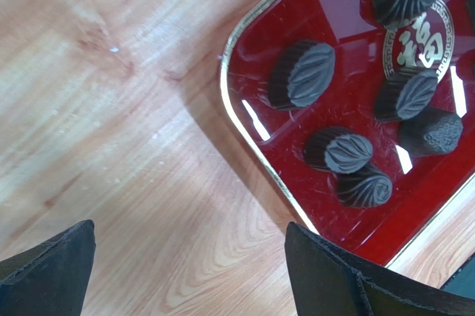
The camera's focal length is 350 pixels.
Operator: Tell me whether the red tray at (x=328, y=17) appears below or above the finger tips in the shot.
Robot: above
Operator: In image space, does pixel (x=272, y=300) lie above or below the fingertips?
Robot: below
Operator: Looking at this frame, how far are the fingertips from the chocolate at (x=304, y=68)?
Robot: approx. 9.0 centimetres
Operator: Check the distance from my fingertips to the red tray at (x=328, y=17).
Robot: approx. 12.6 centimetres
